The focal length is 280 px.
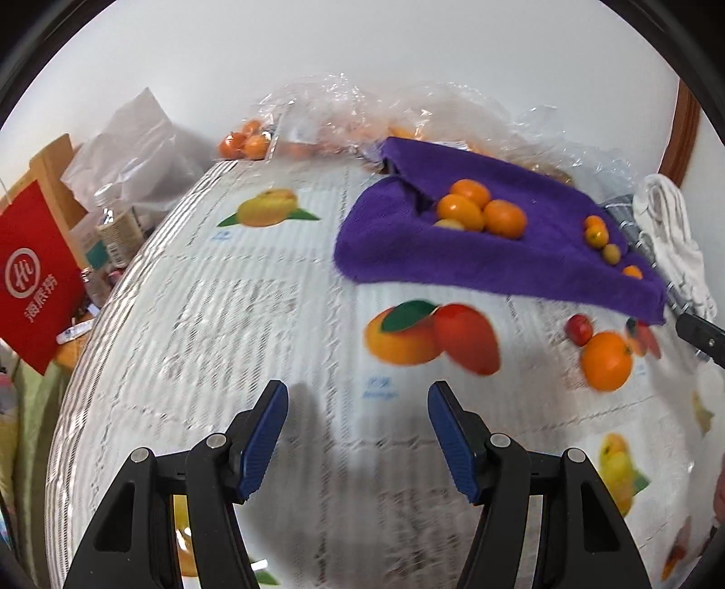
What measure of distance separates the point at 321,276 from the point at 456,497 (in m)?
0.15

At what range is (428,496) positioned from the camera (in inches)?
3.99

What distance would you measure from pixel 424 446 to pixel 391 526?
0.04m

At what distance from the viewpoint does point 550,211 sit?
0.29m

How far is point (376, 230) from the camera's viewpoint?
166 mm

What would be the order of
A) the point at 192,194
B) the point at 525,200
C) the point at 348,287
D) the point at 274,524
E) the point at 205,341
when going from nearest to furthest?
1. the point at 274,524
2. the point at 205,341
3. the point at 348,287
4. the point at 192,194
5. the point at 525,200

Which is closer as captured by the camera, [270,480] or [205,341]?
[270,480]

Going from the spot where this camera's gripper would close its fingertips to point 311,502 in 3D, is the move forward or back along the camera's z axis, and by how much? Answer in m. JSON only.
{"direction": "back", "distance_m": 0.033}

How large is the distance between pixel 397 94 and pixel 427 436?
429 mm

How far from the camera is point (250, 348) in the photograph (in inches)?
5.59

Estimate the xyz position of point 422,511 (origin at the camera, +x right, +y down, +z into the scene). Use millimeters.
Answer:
(28, 86, 97)

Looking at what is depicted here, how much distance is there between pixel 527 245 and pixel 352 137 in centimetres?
23.9

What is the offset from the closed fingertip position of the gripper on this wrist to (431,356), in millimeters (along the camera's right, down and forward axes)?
(40, -12, 17)

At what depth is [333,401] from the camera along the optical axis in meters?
0.13

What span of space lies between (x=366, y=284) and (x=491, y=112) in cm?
36.9

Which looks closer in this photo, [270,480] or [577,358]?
[270,480]

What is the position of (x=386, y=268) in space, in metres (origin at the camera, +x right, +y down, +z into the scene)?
(0.018, -0.029, 0.175)

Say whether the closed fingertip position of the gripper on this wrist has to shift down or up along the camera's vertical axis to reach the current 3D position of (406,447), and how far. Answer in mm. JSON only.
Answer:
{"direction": "down", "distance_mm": 26}

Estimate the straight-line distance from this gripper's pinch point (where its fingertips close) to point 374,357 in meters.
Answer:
0.02

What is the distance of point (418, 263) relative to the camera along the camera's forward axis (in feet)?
0.57

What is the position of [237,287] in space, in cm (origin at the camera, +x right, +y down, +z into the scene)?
(-7.8, -1.8, 16.8)

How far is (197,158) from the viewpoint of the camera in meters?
0.41

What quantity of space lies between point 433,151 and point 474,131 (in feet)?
0.35

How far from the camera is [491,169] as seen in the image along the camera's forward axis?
295 millimetres

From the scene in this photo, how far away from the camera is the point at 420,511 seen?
97 mm

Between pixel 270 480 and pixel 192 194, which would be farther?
pixel 192 194

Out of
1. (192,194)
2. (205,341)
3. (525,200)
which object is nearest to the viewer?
(205,341)
